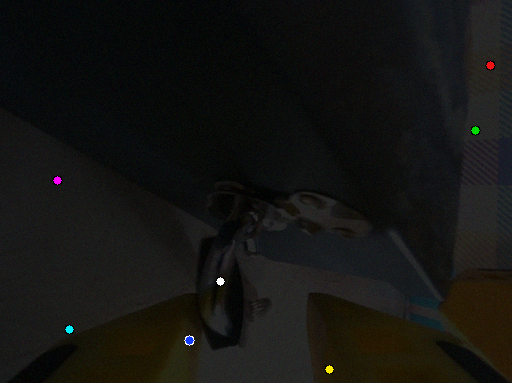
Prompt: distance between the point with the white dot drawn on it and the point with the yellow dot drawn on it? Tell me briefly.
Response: The distance is about 3.2 cm.

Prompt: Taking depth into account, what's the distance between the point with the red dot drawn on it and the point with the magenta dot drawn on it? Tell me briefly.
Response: It comes to 76.0 cm.

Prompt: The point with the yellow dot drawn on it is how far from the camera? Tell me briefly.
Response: 7.1 cm from the camera.

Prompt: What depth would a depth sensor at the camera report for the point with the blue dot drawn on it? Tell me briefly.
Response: About 7.7 cm from the camera.

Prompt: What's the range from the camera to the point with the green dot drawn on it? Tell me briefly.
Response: Roughly 60.2 cm from the viewpoint.

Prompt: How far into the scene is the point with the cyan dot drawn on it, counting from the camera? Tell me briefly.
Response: Close to 8.5 cm.

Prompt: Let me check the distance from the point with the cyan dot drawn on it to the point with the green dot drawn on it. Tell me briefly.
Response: Around 72.6 cm.

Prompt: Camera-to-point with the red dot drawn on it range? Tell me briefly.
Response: About 59.4 cm from the camera.

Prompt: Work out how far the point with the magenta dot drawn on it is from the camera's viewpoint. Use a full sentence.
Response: The point with the magenta dot drawn on it sits about 8.2 cm away.

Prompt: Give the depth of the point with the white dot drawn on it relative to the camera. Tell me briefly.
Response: It's 7.5 cm away.

